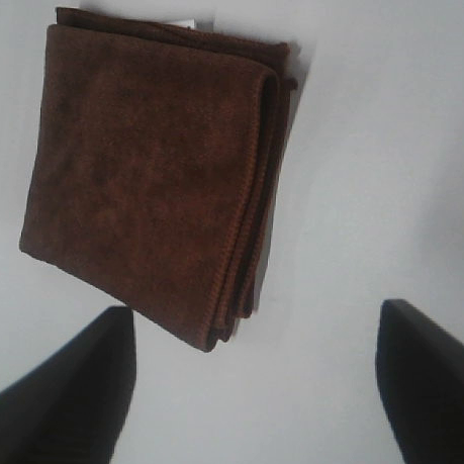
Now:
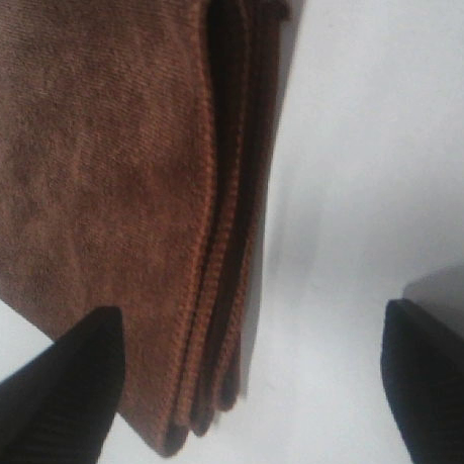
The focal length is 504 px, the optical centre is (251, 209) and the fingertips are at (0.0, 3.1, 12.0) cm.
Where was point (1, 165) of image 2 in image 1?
[81, 171]
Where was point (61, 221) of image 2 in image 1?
[130, 207]
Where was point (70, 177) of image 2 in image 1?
[144, 176]
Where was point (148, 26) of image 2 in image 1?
[219, 88]
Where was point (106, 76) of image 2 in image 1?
[181, 114]
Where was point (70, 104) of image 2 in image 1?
[149, 130]
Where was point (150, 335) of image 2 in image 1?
[198, 270]
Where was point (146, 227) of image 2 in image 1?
[201, 203]
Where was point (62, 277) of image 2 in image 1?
[125, 245]
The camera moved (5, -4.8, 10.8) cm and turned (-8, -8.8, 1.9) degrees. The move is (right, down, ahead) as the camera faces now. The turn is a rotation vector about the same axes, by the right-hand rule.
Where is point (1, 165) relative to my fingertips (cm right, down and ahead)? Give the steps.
In image 1: (81, 171)
Lens distortion: small
Corrected for the turn = (81, 171) rotated by (8, 8.8, -1.9) degrees = (159, 106)
Disparity in x = 159 − 1 = 158 px
Pixels from centre = 159 − 251 = -92 px
Depth = (focal length × move right − pixels from centre × move ahead) ÷ disparity = (504 × 5 − (-92) × 10.8) ÷ 158 = (2520 − (-993.6)) ÷ 158 = 3513.6 ÷ 158 = 22.2 cm
Right of the camera = (x − centre x) × depth ÷ focal length = (1 − 251) × 22.2 ÷ 504 = -11.0 cm
Down from the camera = (y − centre y) × depth ÷ focal length = (165 − 209) × 22.2 ÷ 504 = -1.9 cm
Offset = (right, down, depth) − fingertips = (-11.0, -1.9, 22.2) − (0.0, 3.1, 12.0) = (-11.0, -5.0, 10.2) cm
If I closed now, would that point be between the fingertips? no
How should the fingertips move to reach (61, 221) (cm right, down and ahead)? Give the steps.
In image 1: (130, 207)
Lens distortion: small
Corrected for the turn = (130, 207) rotated by (8, 8.8, -1.9) degrees = (208, 140)
Disparity in x = 208 − 61 = 147 px
Pixels from centre = 208 − 251 = -43 px
Depth = (focal length × move right − pixels from centre × move ahead) ÷ disparity = (504 × 5 − (-43) × 10.8) ÷ 147 = (2520 − (-464.4)) ÷ 147 = 2984.4 ÷ 147 = 20.3 cm
Right of the camera = (x − centre x) × depth ÷ focal length = (61 − 251) × 20.3 ÷ 504 = -7.7 cm
Down from the camera = (y − centre y) × depth ÷ focal length = (221 − 209) × 20.3 ÷ 504 = 0.5 cm
Offset = (right, down, depth) − fingertips = (-7.7, 0.5, 20.3) − (0.0, 3.1, 12.0) = (-7.7, -2.6, 8.3) cm
If I closed now, would that point be between the fingertips? no
